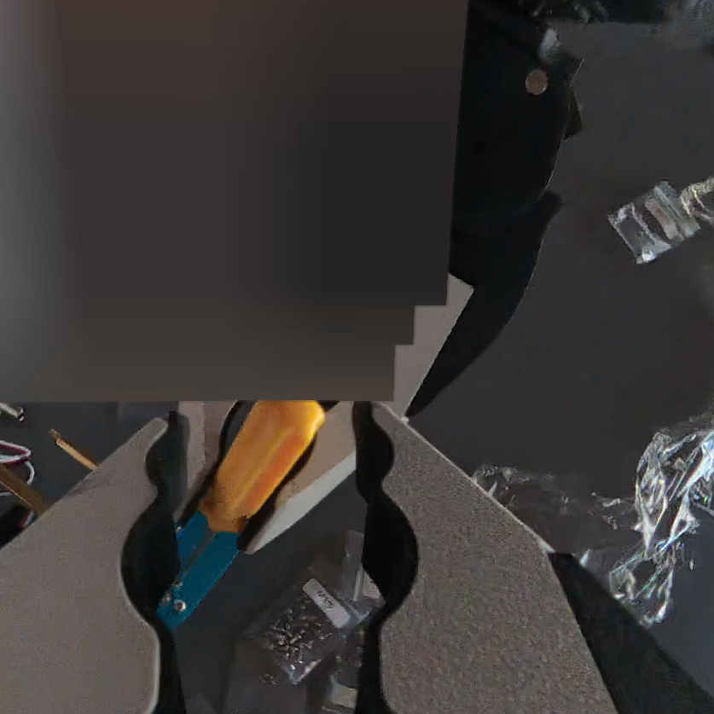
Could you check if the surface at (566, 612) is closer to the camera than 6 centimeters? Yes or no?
no
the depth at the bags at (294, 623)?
35.1 centimeters
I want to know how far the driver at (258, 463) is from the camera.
16.9 centimeters
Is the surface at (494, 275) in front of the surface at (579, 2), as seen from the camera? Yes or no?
no
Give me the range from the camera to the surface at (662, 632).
41.3 centimeters
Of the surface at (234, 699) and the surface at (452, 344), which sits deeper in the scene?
the surface at (234, 699)
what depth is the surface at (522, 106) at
20.1 centimeters
